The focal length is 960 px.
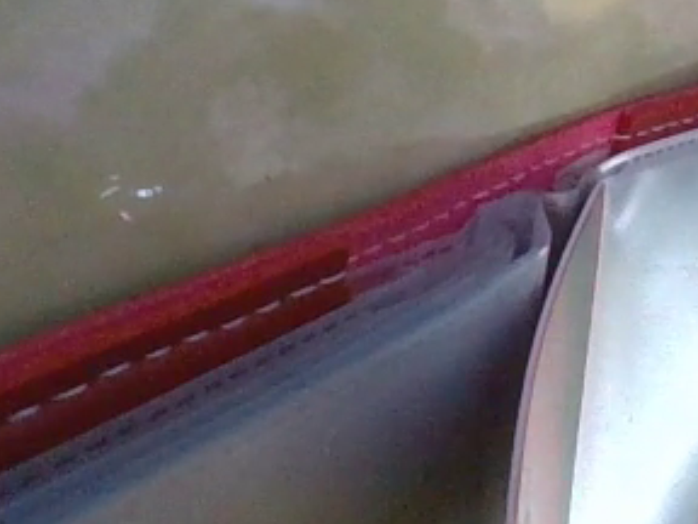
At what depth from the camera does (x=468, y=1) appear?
3.11 inches

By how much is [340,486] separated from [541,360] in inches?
1.02

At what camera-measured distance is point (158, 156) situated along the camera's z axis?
6.5 centimetres

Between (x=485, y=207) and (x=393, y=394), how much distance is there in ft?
0.066

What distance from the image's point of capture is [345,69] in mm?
73

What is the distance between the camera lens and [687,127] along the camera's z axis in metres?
0.107

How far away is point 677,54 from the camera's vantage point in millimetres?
107

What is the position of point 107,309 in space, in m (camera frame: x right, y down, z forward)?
(-0.016, 0.003, 0.067)

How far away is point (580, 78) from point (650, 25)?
1.3 centimetres

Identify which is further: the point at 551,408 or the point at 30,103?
the point at 551,408

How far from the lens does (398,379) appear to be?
0.270ft

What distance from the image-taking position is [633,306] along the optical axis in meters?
0.114

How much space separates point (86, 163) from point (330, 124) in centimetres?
2.0

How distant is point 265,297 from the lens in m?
0.073

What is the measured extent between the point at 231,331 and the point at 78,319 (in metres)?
0.011

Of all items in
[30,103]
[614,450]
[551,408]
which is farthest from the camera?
[614,450]

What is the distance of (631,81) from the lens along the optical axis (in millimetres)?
103

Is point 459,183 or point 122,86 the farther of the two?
point 459,183

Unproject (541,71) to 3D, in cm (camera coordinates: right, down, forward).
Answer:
(1.9, -1.8, 9.0)

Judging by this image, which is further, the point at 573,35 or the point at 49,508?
the point at 573,35

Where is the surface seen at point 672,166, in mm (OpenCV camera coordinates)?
(38, -11, 107)

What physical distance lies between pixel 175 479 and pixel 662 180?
0.217ft

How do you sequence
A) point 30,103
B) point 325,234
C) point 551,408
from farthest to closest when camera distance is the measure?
1. point 551,408
2. point 325,234
3. point 30,103
